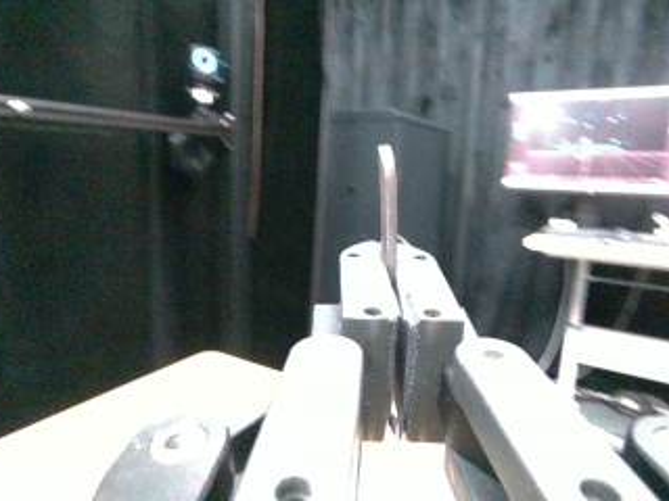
What is the distance between the camera and the spot at 80,458 in meters?

0.50

Estimate depth: the spot at 268,355. (in meters)

1.73

Say the depth of the spot at 231,401. (in meters)

0.62

distance from camera to the spot at 78,197 in meters?

1.28

Check: the spot at 563,307 nearer than 1.2 m to camera? (yes/no)

No

